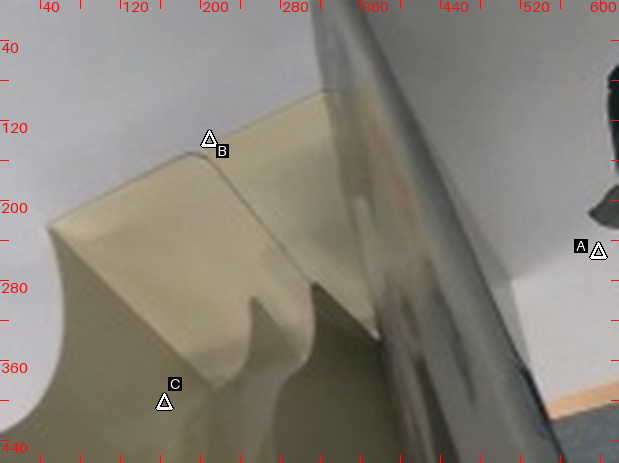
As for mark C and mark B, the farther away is mark C.
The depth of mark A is 37.8 cm.
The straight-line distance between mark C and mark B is 14.0 cm.
